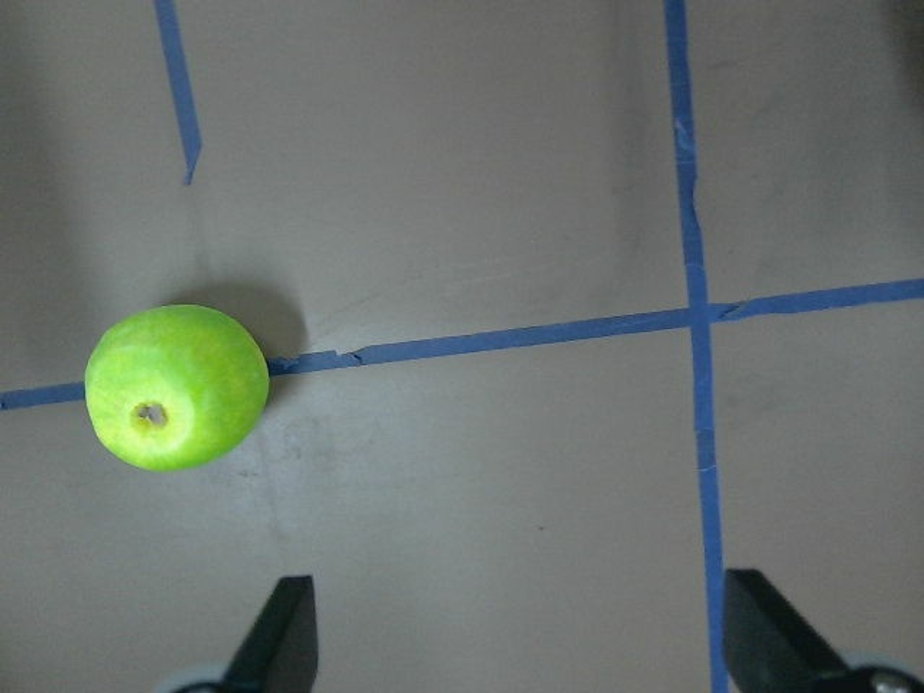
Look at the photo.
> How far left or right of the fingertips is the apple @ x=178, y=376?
left: 13.9 cm
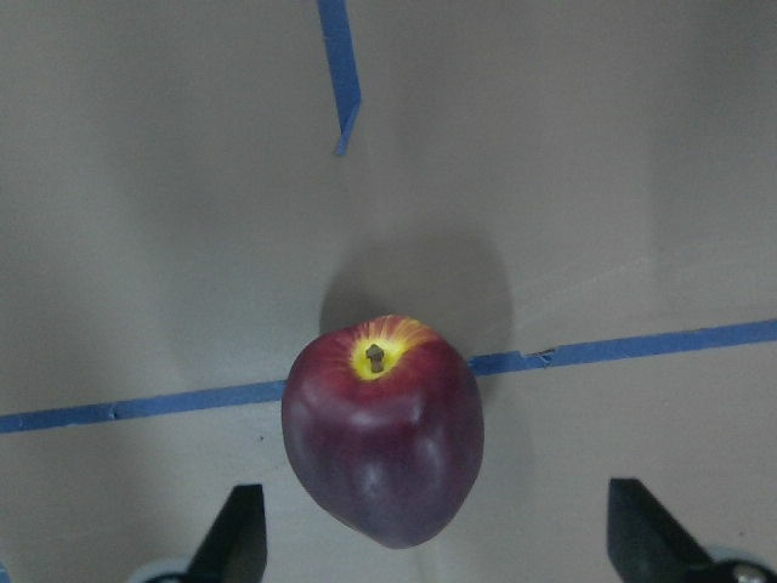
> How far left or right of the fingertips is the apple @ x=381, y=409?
left: 1.5 cm
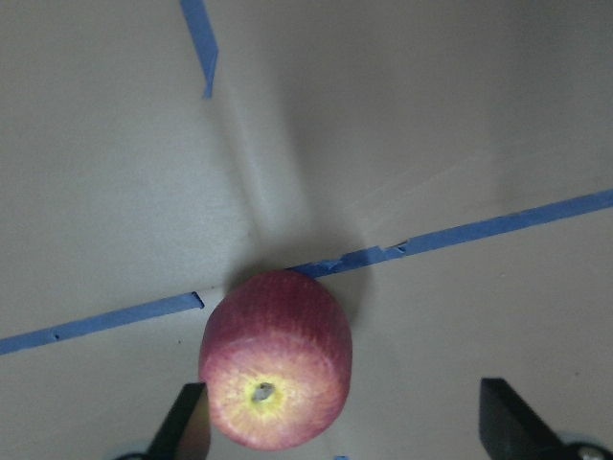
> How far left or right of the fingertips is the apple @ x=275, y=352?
left: 2.6 cm
